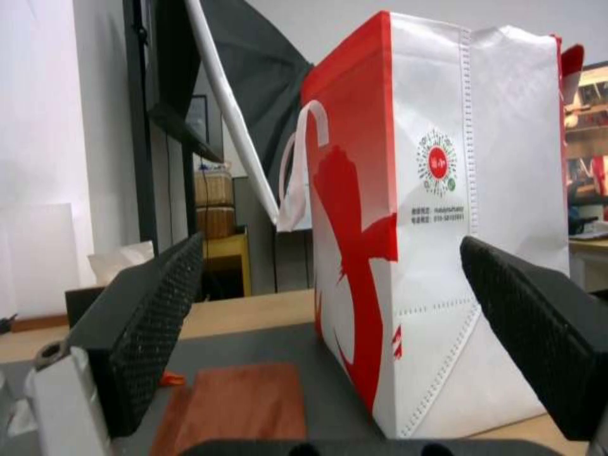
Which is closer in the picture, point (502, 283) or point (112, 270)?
point (502, 283)

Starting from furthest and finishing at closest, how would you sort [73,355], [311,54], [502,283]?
[311,54] → [502,283] → [73,355]

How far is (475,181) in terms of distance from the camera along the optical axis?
27.8cm

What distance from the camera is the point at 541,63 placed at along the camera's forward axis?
296 mm

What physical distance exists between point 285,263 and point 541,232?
2.66m

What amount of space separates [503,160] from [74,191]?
96.8 centimetres

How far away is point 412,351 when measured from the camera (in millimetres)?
263

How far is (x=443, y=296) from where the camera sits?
10.59 inches

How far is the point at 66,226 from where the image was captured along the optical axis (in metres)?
0.78

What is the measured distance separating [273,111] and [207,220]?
4.711 ft

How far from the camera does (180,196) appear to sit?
1.29 meters

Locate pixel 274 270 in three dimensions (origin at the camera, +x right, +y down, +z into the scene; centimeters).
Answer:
(-29.1, 30.0, 291.5)

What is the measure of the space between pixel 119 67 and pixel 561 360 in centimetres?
122.5

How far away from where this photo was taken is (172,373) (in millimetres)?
436

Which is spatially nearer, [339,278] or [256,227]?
[339,278]

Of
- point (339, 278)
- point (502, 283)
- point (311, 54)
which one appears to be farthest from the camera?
point (311, 54)

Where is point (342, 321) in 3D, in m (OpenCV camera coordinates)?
(0.043, 0.081, 0.357)

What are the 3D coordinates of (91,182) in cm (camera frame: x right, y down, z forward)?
(-58.7, -9.5, 83.8)

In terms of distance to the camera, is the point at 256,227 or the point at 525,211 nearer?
the point at 525,211

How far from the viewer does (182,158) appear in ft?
4.46

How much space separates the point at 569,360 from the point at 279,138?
1.02m

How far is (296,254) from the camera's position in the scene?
9.523 feet

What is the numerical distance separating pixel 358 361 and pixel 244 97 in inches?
33.35
